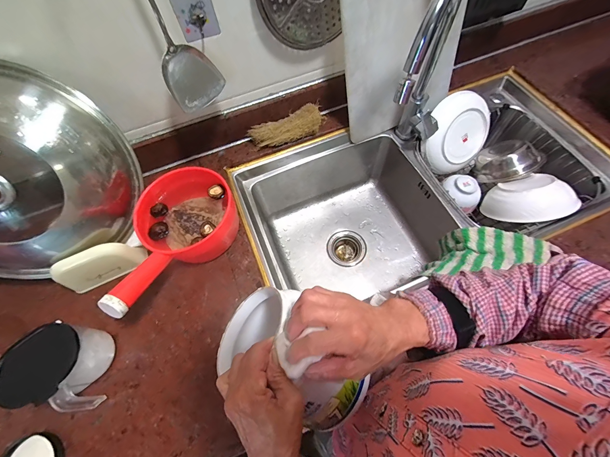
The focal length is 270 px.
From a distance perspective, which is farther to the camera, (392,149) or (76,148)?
(392,149)

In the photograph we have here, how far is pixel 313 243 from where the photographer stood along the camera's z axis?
2.629 ft

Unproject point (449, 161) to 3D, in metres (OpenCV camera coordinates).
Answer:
(0.382, -0.177, 0.705)

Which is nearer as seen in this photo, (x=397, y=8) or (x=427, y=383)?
(x=427, y=383)

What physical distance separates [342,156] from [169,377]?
624 millimetres

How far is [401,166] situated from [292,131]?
305 mm

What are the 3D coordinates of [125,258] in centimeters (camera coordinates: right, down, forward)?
(-33.4, 5.5, 49.8)

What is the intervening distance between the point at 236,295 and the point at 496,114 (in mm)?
810

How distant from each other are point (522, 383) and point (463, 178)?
608 mm

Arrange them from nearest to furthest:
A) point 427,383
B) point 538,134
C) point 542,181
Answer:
point 427,383, point 542,181, point 538,134

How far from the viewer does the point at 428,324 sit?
0.908 ft

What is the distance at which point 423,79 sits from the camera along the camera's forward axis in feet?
1.87

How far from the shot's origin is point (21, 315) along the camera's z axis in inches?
20.26

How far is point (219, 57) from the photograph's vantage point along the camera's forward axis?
0.50 metres

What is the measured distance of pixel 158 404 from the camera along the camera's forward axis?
0.43m

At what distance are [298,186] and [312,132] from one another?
0.525 feet

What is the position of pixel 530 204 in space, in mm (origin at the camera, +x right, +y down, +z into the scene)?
(489, -51, 580)

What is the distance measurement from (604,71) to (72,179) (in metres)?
1.16

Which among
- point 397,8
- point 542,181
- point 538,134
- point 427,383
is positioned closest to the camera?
point 427,383

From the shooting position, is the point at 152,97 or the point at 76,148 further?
the point at 152,97

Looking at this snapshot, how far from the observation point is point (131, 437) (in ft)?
1.35

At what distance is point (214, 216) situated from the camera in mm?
540

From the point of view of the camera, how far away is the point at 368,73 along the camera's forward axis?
0.58 meters
